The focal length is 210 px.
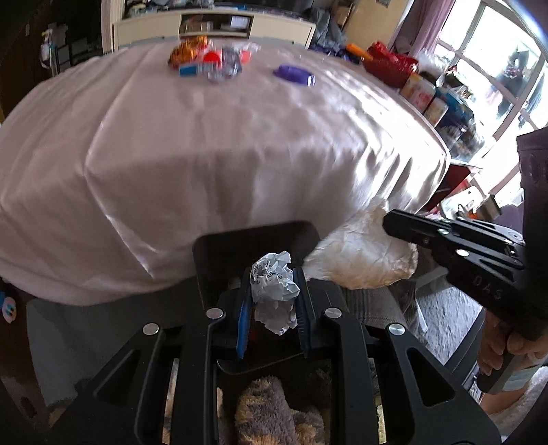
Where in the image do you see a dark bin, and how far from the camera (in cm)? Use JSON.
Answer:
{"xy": [247, 246], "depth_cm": 29.5}

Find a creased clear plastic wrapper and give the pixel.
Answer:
(360, 260)

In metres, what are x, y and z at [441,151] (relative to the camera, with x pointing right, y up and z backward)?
(0.342, 0.142, -0.316)

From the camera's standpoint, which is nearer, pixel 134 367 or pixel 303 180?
pixel 134 367

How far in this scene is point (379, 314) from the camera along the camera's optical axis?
0.340 metres

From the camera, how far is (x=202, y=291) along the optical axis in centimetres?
24.3

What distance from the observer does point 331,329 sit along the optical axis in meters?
0.068

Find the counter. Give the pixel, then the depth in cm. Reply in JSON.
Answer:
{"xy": [212, 137], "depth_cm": 16.8}

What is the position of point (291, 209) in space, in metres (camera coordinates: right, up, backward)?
(0.024, 0.015, -0.289)

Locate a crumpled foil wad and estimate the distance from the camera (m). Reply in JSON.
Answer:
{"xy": [274, 282], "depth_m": 0.096}

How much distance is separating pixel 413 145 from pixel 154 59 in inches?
19.22

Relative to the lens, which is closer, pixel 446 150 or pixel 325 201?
pixel 325 201

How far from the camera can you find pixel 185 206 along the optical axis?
207 mm

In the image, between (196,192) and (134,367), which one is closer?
(134,367)

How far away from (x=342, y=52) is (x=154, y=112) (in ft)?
6.041

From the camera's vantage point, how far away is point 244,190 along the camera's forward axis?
0.711ft

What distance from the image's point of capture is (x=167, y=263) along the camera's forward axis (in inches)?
10.82

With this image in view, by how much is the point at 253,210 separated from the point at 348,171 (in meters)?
0.126

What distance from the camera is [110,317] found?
0.328 meters

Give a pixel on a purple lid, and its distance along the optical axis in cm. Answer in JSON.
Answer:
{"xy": [293, 74], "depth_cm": 27.6}

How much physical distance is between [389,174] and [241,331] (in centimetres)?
29.7

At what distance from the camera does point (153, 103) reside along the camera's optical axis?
0.591 ft
